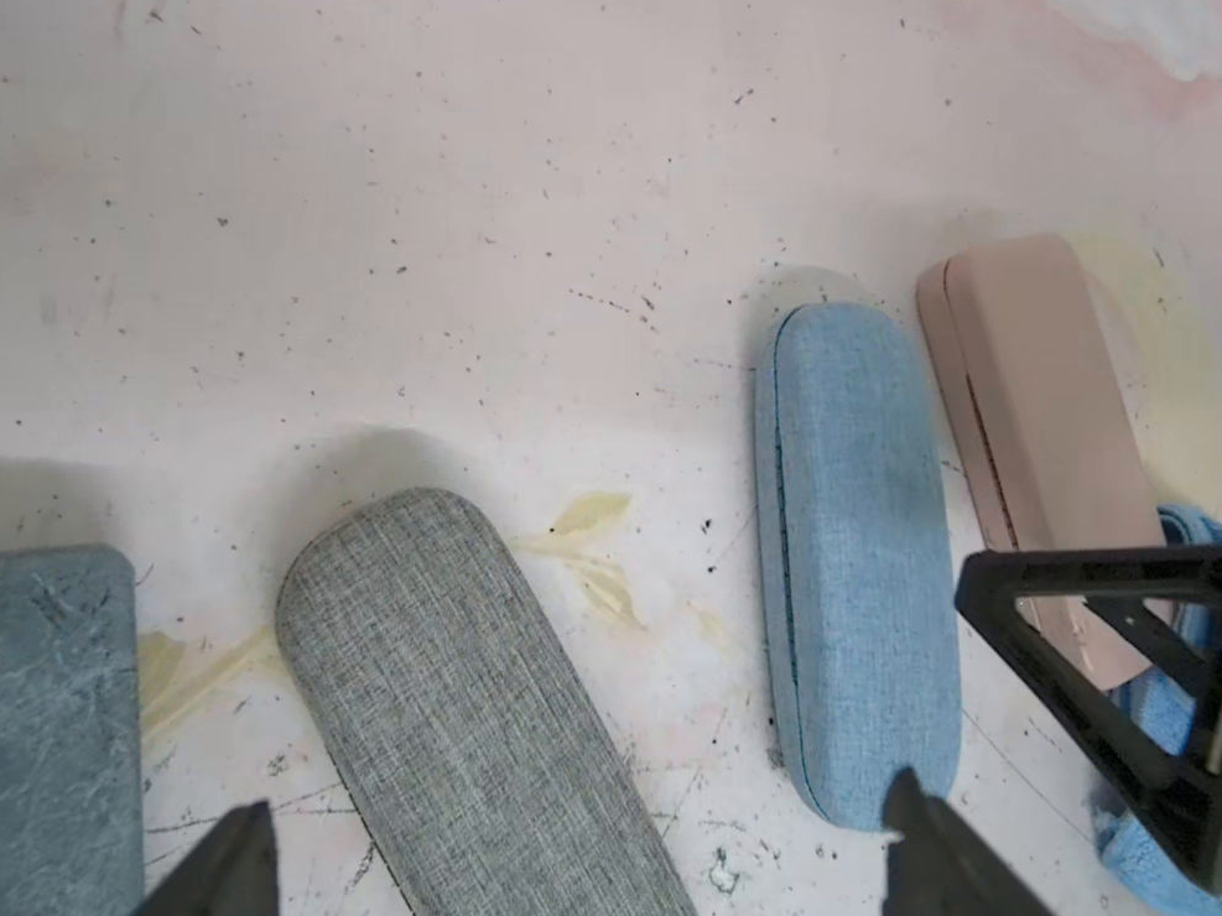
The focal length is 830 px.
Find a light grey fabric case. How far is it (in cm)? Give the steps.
Location: (494, 791)
Edges: (391, 874), (618, 752)
Size in the image = sqrt((618 - 391)^2 + (874 - 752)^2) = 258 px
Physical size: about 6.1 cm
Distance from the camera = focal length * physical size / size in the image = 830 * 6.1 / 258 = 19.6 cm
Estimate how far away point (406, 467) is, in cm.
24.4
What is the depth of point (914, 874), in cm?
8.9
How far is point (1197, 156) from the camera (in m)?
0.455
